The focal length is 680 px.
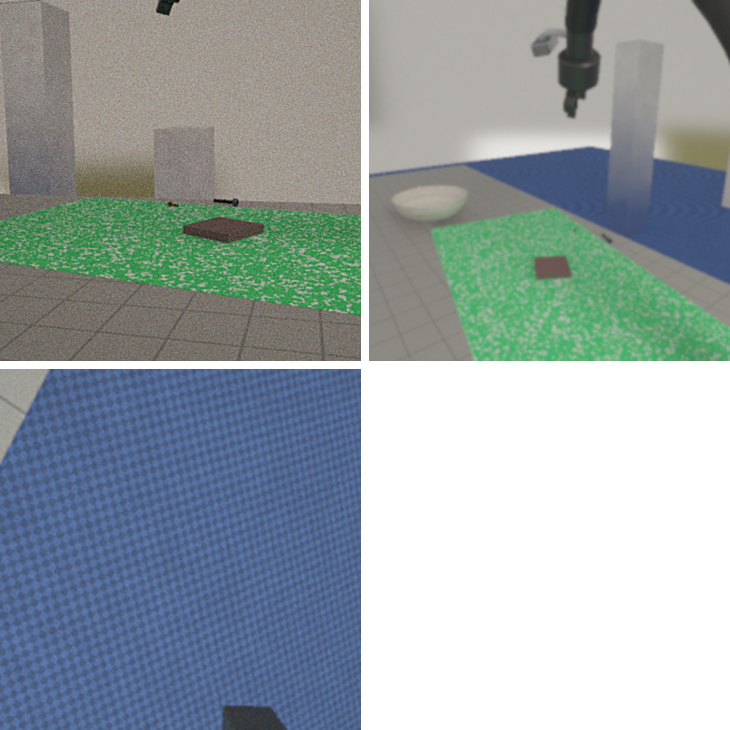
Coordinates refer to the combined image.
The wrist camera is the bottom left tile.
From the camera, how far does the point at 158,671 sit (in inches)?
57.74

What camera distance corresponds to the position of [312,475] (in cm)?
169.0

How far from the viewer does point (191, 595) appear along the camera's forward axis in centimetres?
150.3

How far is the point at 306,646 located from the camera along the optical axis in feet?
5.667

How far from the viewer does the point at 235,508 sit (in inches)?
61.23

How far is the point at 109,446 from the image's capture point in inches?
53.06

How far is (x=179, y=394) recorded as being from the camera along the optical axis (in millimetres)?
1437
